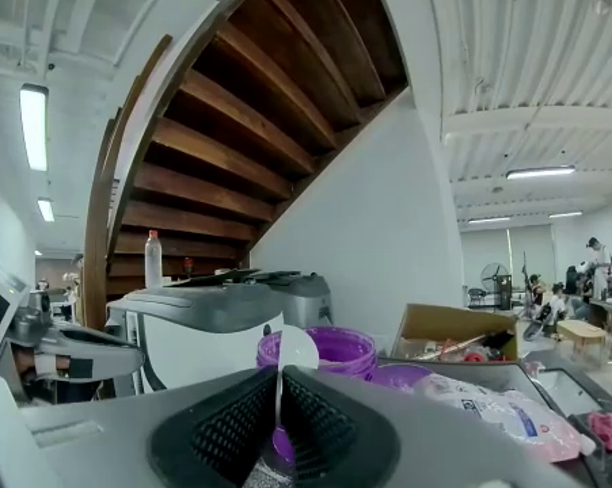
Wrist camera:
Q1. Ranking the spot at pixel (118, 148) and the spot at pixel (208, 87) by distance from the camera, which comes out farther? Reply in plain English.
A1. Between the spot at pixel (118, 148) and the spot at pixel (208, 87), the more distant from the lens is the spot at pixel (118, 148).

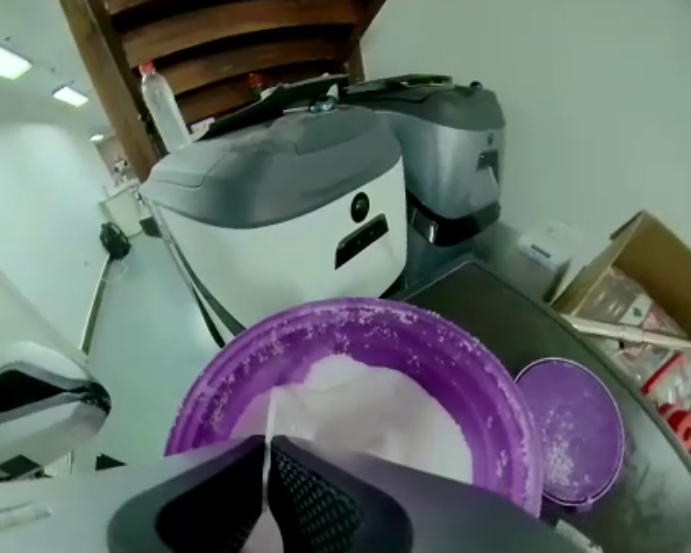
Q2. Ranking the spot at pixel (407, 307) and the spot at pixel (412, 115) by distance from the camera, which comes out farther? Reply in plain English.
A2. Between the spot at pixel (407, 307) and the spot at pixel (412, 115), the more distant from the lens is the spot at pixel (412, 115).

